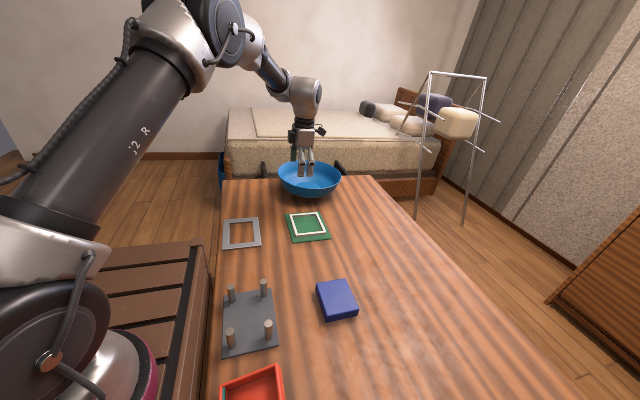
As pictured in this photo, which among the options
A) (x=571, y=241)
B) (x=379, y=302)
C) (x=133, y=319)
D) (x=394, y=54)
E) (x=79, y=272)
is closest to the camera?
(x=79, y=272)

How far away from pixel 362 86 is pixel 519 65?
1516 millimetres

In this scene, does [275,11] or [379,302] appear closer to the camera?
[379,302]

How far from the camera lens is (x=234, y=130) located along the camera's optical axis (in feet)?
6.294

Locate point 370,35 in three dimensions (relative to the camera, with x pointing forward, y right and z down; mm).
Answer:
(2689, 564, -1838)

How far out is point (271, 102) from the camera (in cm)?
277.8

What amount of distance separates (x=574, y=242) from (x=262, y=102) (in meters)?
3.129

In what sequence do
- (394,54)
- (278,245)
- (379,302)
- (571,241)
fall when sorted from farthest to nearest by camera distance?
(394,54)
(571,241)
(278,245)
(379,302)

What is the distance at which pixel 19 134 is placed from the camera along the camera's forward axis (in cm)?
229.8

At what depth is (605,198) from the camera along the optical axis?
66.56 inches

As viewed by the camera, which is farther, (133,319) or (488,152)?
(488,152)

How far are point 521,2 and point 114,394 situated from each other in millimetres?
3350

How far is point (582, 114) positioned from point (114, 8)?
12.484ft

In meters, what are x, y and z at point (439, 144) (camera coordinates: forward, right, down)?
(2.334, 1.159, -0.538)

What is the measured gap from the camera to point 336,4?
2445mm

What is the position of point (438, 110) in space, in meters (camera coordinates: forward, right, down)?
(2.067, 1.018, -0.769)

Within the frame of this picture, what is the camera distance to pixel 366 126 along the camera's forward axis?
240.6 centimetres

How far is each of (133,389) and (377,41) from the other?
3.306 metres

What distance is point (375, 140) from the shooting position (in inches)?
83.22

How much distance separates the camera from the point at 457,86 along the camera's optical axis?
2783mm

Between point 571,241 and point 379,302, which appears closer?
point 379,302

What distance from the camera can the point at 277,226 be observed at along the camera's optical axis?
0.799m

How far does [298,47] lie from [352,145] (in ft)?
4.445
